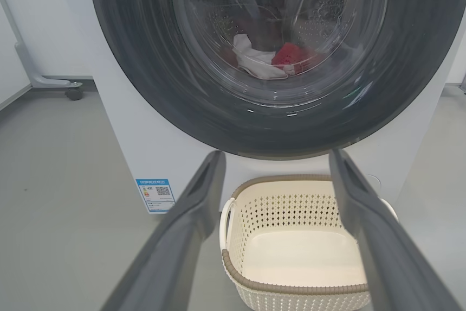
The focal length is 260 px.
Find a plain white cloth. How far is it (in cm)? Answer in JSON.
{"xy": [254, 60], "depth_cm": 44.6}
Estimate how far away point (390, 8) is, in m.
0.361
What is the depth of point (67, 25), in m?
0.898
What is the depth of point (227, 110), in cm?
43.9
